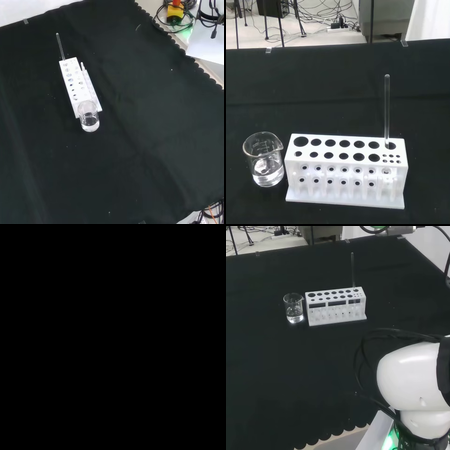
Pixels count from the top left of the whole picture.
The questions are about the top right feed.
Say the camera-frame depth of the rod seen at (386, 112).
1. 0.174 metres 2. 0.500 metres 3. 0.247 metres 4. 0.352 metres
2
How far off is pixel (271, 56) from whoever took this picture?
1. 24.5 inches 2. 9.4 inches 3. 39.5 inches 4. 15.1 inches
3
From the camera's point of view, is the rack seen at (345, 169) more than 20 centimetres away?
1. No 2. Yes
2
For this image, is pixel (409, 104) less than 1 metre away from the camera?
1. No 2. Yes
2
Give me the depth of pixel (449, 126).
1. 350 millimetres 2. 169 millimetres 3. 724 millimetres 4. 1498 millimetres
3
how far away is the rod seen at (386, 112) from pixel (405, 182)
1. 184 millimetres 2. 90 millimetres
1
